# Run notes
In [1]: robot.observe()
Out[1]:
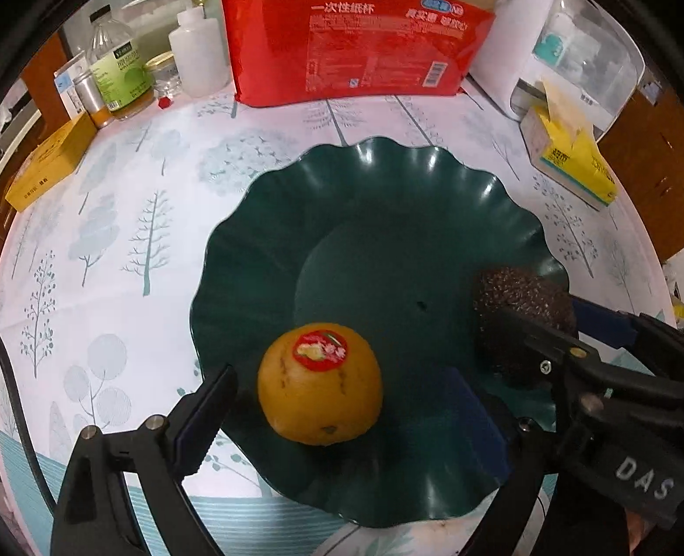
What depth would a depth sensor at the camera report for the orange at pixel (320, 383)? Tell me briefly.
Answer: Roughly 8.6 cm.
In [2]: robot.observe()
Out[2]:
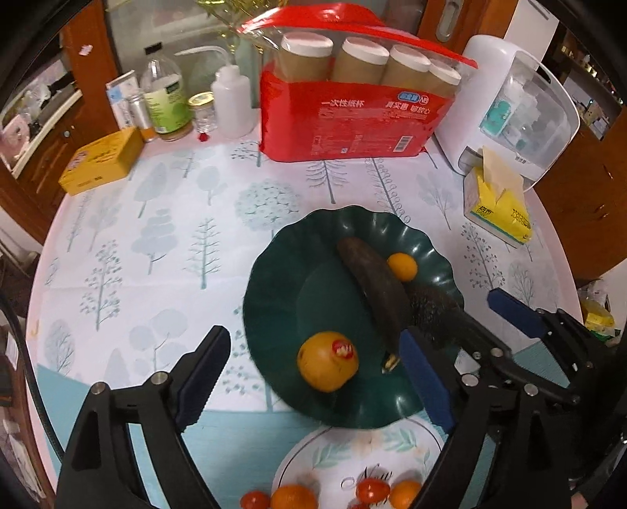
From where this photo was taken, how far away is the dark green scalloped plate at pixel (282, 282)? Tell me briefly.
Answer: Estimated at 24.8 cm.
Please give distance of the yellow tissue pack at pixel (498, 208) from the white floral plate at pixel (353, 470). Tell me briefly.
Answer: I get 40.5 cm.
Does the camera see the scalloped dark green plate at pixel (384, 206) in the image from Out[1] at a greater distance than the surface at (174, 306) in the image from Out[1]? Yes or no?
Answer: Yes
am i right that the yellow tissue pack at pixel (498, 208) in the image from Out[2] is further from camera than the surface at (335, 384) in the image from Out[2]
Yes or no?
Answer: Yes
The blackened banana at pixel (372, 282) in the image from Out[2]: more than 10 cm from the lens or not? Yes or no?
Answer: Yes
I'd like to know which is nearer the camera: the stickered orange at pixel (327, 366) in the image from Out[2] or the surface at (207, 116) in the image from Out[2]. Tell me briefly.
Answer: Pretty sure it's the stickered orange at pixel (327, 366) in the image from Out[2].
